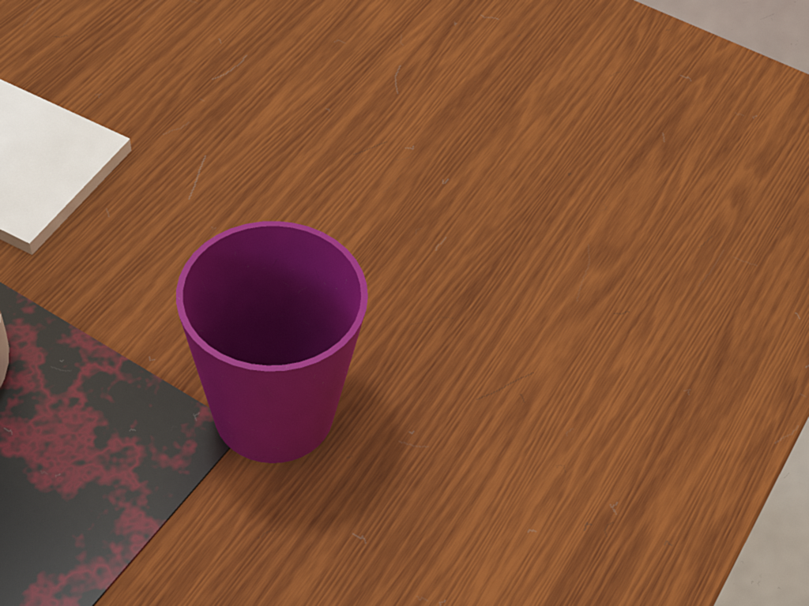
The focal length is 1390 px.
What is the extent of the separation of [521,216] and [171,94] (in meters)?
0.225

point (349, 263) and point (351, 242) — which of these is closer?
point (349, 263)

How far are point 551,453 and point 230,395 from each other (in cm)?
17.2

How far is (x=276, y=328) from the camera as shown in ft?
2.293

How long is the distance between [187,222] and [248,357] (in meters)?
0.111

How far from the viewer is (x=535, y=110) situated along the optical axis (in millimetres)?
853

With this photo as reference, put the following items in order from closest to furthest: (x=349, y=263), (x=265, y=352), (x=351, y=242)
(x=349, y=263)
(x=265, y=352)
(x=351, y=242)

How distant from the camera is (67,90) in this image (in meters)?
0.837

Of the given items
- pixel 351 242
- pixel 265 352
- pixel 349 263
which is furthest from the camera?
pixel 351 242

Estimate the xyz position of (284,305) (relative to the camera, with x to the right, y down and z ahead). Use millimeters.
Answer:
(-59, 1, 687)

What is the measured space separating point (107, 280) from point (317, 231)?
15.7cm

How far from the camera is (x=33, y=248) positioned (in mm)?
756

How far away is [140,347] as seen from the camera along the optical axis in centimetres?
72.5

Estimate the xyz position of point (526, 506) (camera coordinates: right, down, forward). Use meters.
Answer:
(0.060, 0.100, 0.682)

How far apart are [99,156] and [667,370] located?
13.35 inches

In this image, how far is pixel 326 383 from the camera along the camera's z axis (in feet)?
2.073

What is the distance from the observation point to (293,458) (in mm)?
686

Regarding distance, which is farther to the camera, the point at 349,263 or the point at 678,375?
the point at 678,375

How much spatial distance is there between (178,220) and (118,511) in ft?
0.613

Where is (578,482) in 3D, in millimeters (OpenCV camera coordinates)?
(87, 89, 693)

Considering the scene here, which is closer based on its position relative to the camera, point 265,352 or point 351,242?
point 265,352

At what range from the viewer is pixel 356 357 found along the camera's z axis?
28.76 inches

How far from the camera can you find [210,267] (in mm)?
649
